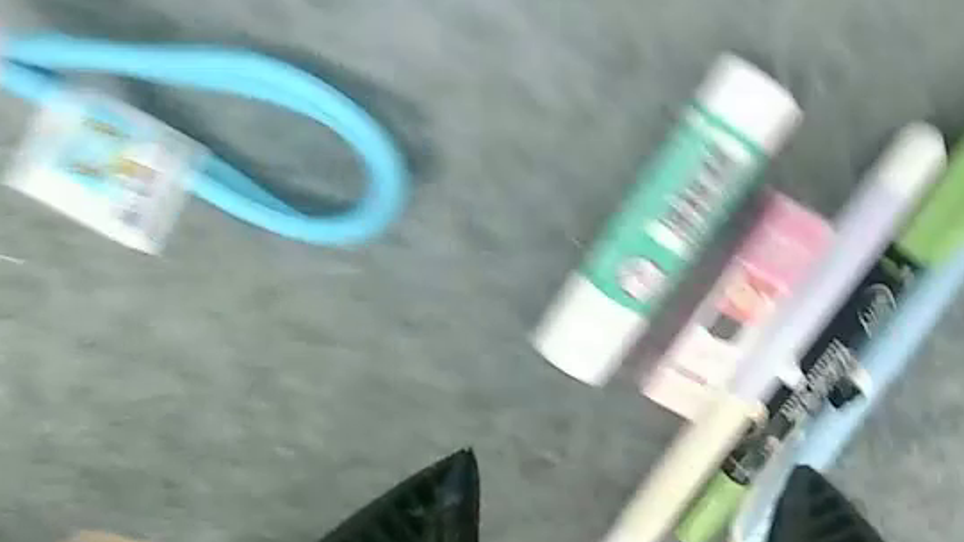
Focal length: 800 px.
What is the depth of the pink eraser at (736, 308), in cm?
19.6
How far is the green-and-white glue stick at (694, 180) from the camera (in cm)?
18.5
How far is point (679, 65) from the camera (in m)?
0.19
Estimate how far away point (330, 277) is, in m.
0.20
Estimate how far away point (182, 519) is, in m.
0.23
